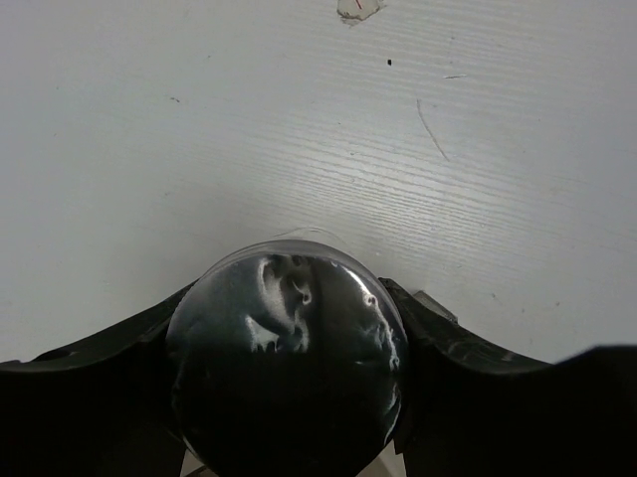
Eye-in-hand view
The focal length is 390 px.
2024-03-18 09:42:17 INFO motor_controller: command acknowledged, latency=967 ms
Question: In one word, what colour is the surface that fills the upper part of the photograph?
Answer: White

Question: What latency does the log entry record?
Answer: The log entry records a latency of 967 ms.

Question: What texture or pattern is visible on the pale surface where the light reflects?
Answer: Fine, wavy wood-grain-like lines

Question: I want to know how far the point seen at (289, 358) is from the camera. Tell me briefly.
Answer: Its depth is about 0.083 metres.

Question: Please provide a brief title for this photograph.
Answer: Glossy dark dome above a pale surface

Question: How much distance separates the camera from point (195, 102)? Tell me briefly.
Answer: Estimated at 0.236 metres.

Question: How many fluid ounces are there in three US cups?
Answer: 24 fluid ounces

